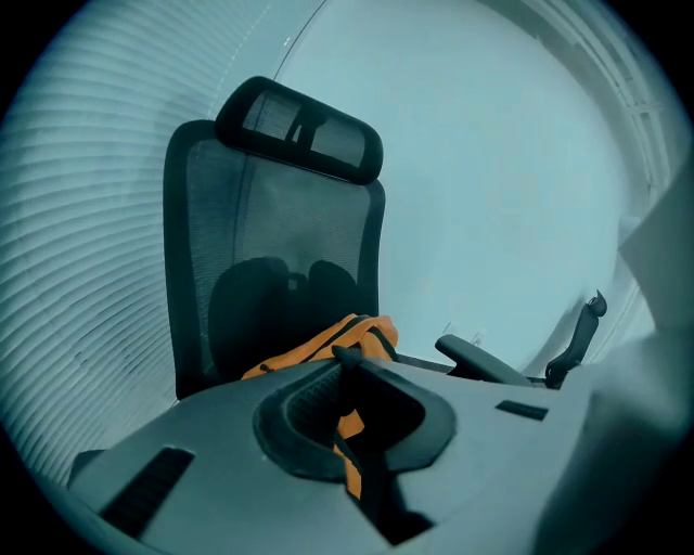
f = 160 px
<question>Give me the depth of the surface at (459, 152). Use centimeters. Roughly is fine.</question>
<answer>51 cm</answer>
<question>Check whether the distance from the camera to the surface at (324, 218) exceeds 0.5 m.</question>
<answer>nope</answer>
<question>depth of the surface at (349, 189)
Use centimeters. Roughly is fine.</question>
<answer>38 cm</answer>
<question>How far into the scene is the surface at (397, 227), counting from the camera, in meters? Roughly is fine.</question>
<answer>0.67 m</answer>
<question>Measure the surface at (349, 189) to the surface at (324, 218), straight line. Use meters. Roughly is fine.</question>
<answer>0.12 m</answer>
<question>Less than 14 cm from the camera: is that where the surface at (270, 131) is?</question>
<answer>nope</answer>
